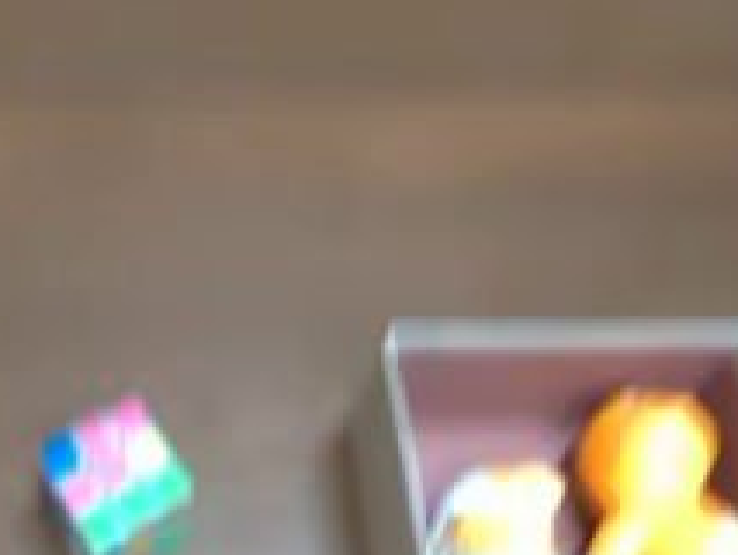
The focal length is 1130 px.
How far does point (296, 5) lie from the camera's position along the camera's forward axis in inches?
28.23

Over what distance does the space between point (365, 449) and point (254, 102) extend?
27.5 cm

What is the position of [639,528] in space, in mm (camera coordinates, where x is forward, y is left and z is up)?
(557, -125, -120)

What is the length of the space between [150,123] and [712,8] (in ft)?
1.241

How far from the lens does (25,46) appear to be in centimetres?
69.4

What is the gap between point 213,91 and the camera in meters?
0.749

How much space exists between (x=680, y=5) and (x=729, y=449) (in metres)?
0.323

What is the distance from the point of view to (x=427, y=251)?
70.5 centimetres

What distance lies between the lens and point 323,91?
769 mm

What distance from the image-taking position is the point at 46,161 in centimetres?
68.4

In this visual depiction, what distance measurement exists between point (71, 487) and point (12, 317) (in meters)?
0.148

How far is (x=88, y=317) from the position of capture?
0.624 metres

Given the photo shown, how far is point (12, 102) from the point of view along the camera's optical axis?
0.707 m

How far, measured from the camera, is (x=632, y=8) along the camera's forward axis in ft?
2.562

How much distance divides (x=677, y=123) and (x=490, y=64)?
0.443 feet

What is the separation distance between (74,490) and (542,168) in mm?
398

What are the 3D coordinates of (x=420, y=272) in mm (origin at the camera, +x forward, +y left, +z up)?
(694, -28, 2)

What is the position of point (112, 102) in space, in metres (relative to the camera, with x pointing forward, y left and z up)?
(0.724, 0.169, 0.114)
